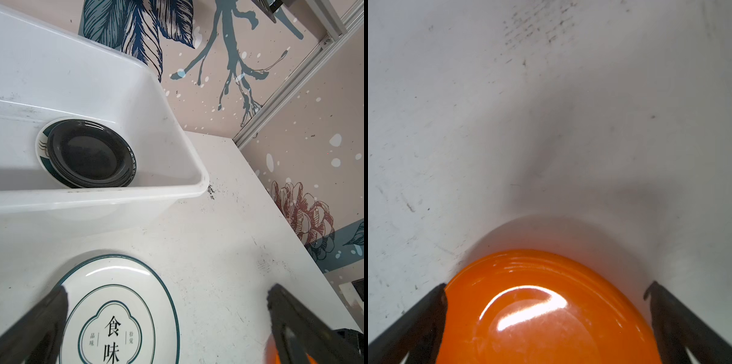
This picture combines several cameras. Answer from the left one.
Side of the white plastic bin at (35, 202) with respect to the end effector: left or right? The lateral correction needed for the white plastic bin at (35, 202) is to the left.
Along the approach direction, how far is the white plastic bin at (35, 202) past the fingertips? The fingertips would come level with the white plastic bin at (35, 202) after a forward move of 7.8 centimetres.
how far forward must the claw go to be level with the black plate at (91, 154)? Projected onto the approach axis, the distance from the fingertips to the black plate at (91, 154) comes to 30.5 centimetres.
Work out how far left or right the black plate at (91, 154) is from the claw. I need to move sideways to line up with the black plate at (91, 154), and the move is 13.9 centimetres left.
